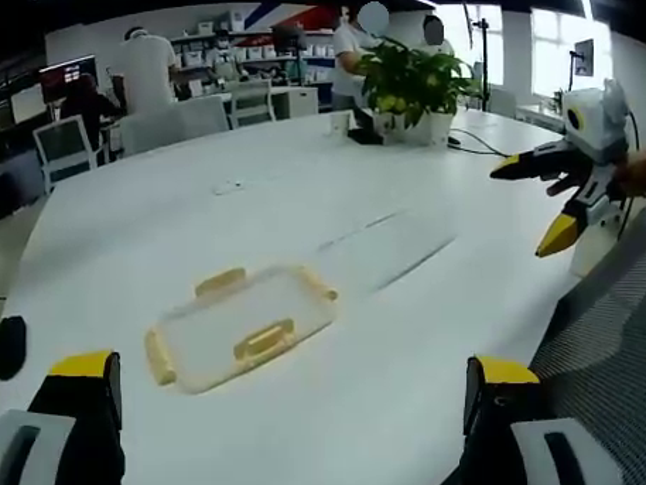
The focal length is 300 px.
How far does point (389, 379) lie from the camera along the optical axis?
238mm

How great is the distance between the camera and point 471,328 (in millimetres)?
278

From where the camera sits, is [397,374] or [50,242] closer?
[397,374]

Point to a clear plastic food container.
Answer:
(239, 325)

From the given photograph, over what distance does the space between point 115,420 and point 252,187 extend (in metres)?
0.56

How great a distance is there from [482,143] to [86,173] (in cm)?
140.6

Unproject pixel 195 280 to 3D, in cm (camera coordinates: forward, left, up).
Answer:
(34.7, 15.7, -5.0)

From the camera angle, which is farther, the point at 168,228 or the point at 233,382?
the point at 168,228

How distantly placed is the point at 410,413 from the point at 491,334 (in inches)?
5.01

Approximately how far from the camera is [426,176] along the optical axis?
24.84 inches

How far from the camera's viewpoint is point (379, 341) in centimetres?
27.4

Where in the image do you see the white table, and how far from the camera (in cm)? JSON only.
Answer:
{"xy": [273, 195], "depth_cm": 55.2}

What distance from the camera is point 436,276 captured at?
0.35 m

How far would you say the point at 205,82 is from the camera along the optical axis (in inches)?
185.32

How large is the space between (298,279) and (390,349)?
0.14 meters

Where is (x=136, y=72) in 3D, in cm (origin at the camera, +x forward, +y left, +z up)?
(176.9, 148.0, 134.7)

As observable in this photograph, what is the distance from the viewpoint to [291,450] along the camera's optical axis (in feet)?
0.60

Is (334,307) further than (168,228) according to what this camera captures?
No

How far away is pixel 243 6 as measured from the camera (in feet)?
15.32

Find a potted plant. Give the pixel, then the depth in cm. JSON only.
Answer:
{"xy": [413, 85], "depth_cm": 73.5}
